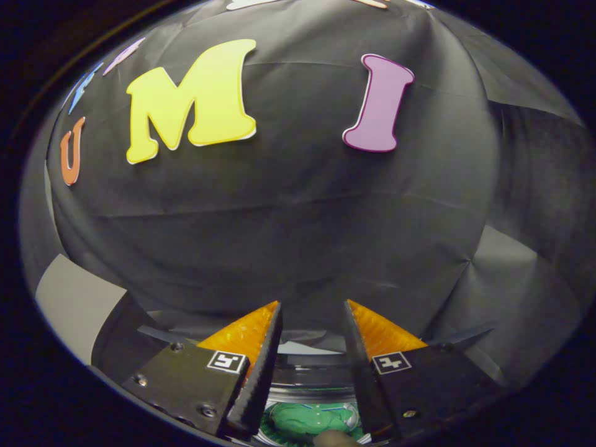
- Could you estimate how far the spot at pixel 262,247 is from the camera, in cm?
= 50.3
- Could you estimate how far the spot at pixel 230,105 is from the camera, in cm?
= 30.6
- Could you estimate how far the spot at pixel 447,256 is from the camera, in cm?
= 42.0
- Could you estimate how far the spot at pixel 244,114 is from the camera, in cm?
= 31.9
